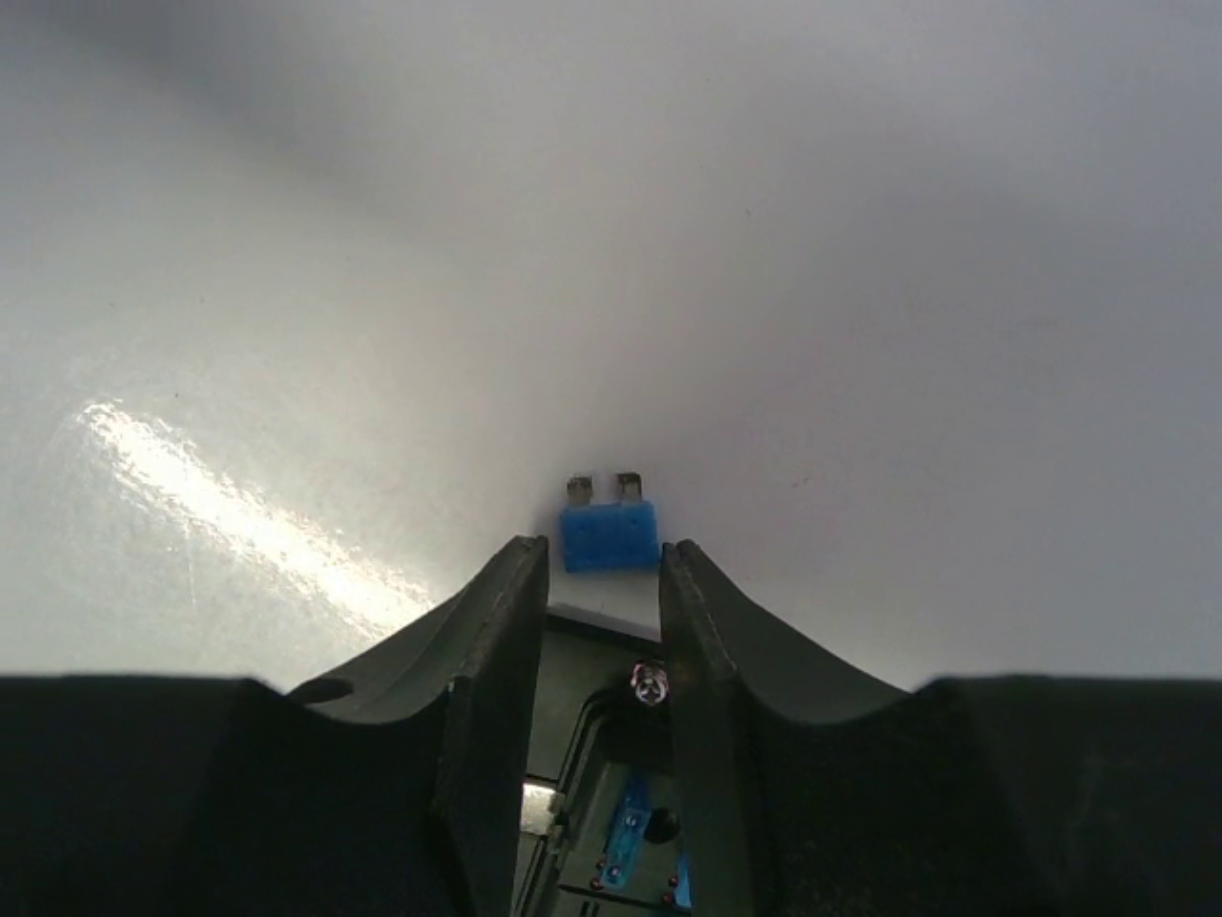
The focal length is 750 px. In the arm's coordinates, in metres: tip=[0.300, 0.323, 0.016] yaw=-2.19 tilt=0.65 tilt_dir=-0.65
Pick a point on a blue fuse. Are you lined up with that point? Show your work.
Blue fuse: pixel (608, 535)
Going straight down, the gripper lands at: (588, 551)
Error right in the picture: about 0.004 m
Error up in the picture: about 0.003 m
Picture right, in the arm's axes = (cos(yaw), sin(yaw)) = (cos(-2.19), sin(-2.19)) = (-0.580, -0.814)
Picture up, in the arm's axes = (-sin(yaw), cos(yaw)) = (0.814, -0.580)
Move = error right * picture right + error up * picture up = 0.004 * (-0.580, -0.814) + 0.003 * (0.814, -0.580) = (0.000, -0.005) m
Target = tip + move = (0.300, 0.323) + (0.000, -0.005) = (0.300, 0.318) m
Distance to move = sqrt(0.000^2 + (-0.005)^2) = 0.005 m
Lined up (within 0.02 m)? 0.005 < 0.02, so yes
